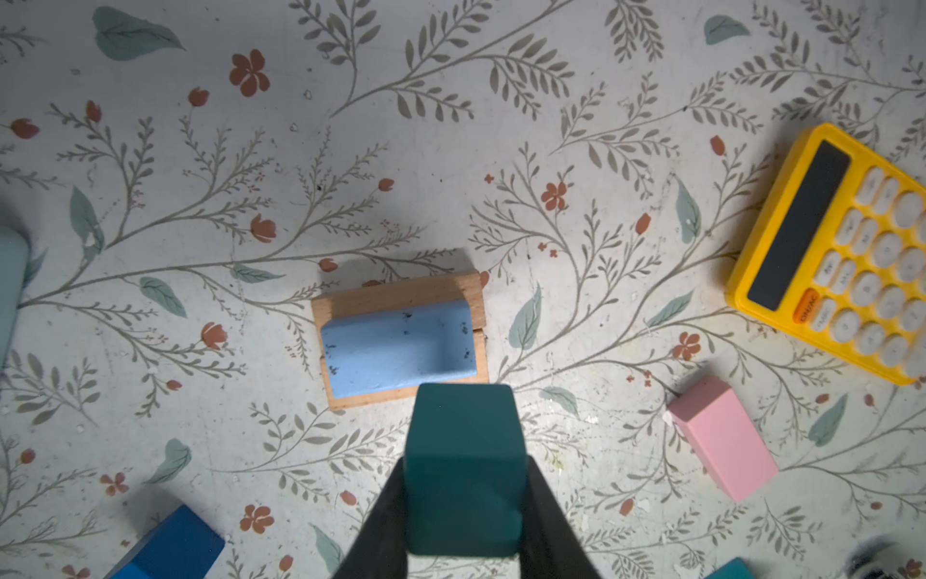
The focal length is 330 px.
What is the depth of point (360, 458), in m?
0.17
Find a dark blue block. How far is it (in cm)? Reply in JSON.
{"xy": [178, 551], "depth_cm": 15.1}
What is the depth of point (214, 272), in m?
0.15
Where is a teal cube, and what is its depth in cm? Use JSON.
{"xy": [464, 445], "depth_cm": 8.0}
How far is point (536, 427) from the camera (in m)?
0.18
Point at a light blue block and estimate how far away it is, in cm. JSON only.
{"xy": [387, 351], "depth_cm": 13.1}
